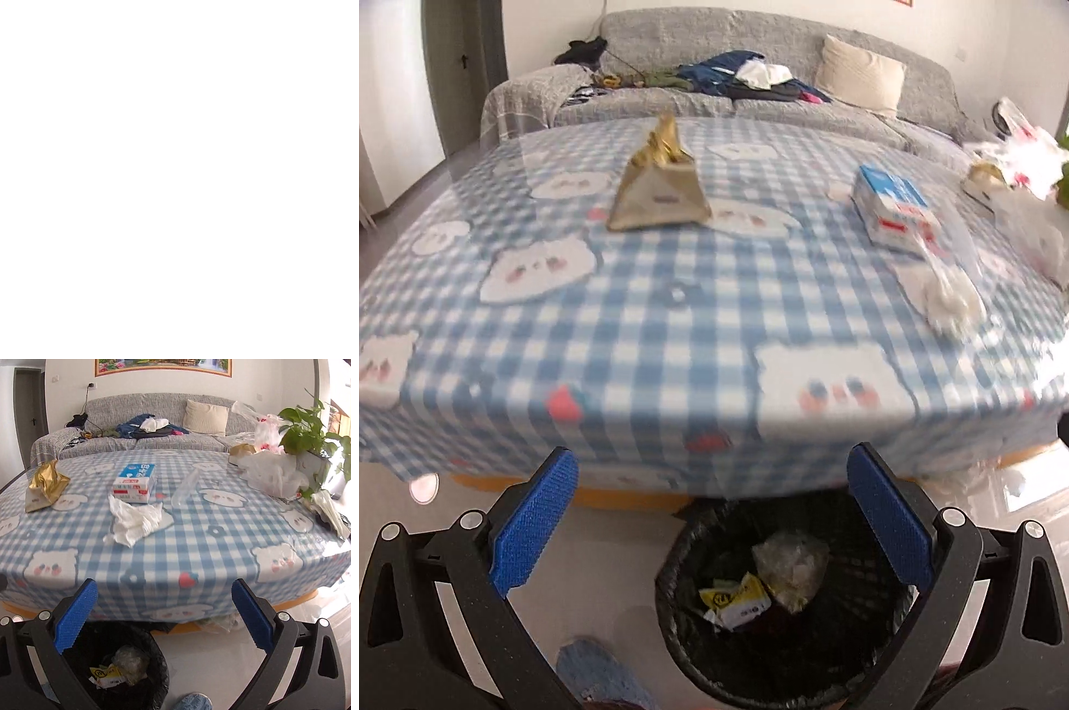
the blue checked tablecloth located at (189, 535) observed depth (cm): 25
distance camera to the blue-and-white tissue pack located at (135, 483) (cm): 28
the grey sofa located at (166, 406) z distance from camera (cm): 132
closer: the point at (67, 456) or the crumpled white tissue located at (135, 521): crumpled white tissue located at (135, 521)
